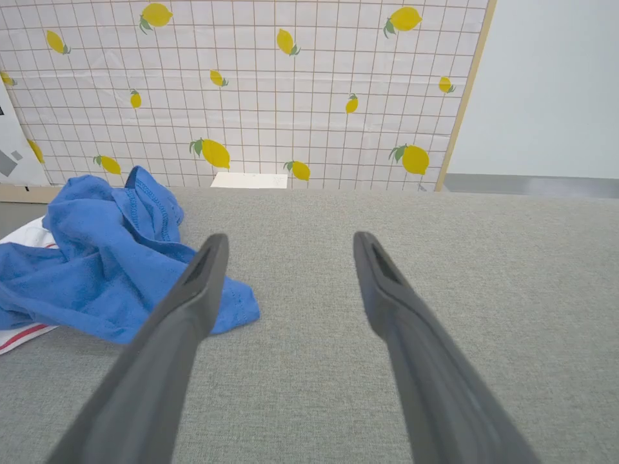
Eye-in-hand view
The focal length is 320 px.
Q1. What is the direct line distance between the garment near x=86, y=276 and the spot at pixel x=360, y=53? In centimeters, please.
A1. 78.3 cm.

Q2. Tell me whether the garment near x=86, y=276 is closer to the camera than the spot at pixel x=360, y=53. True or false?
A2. True.

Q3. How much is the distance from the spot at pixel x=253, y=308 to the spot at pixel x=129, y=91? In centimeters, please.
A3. 82.4 cm.

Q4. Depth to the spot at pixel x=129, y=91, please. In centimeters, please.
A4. 78.8 cm.

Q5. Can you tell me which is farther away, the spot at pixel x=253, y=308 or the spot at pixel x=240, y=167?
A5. The spot at pixel x=240, y=167.

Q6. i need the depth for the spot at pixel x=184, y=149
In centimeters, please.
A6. 89.4 cm.

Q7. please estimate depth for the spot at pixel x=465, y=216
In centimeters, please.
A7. 40.0 cm.

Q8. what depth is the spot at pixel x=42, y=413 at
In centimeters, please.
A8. 18.1 cm.

